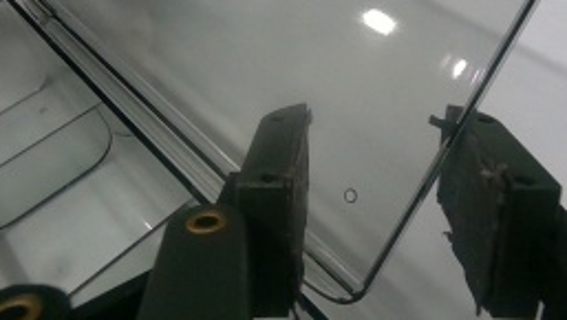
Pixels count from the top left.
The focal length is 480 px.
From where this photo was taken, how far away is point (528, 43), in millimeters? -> 201mm
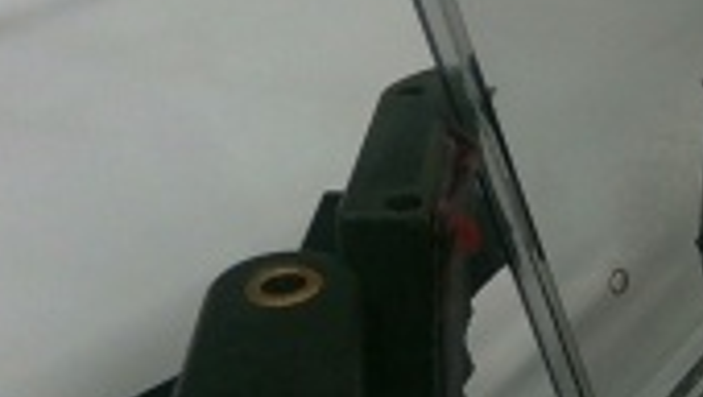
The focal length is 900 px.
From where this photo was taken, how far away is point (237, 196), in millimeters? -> 172mm
